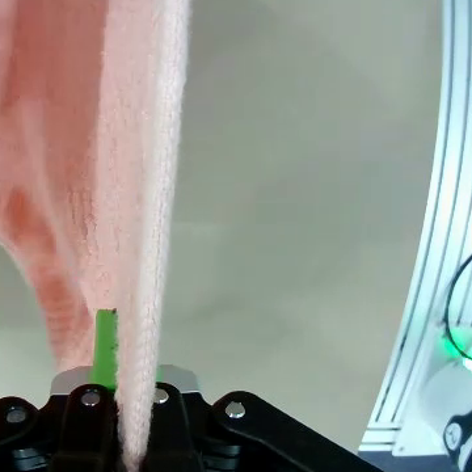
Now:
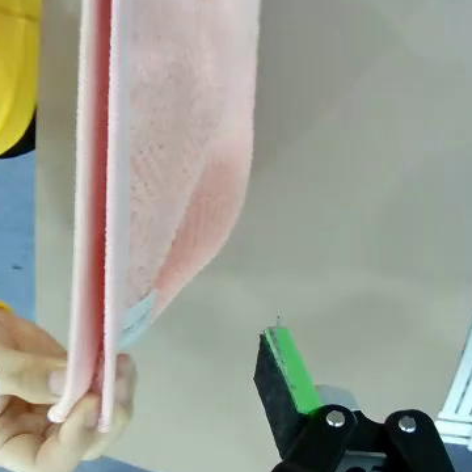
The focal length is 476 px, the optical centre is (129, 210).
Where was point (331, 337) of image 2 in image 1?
[242, 364]
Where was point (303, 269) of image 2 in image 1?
[207, 292]
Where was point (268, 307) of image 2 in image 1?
[168, 336]
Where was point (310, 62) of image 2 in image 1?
[212, 56]
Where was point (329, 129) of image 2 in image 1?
[234, 133]
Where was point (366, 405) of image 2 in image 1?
hidden
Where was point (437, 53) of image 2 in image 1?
[358, 46]
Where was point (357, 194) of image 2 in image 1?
[267, 206]
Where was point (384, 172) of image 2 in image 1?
[298, 180]
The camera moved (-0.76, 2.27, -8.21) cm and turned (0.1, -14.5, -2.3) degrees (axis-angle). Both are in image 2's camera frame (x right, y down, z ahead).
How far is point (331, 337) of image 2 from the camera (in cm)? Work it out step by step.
Same point in image 1: (242, 364)
Lens distortion: too large to triangulate
Depth by eye ≈ 53.6 cm
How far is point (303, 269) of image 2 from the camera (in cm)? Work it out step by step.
Same point in image 1: (207, 292)
Lens distortion: too large to triangulate
Depth by eye ≈ 53.6 cm
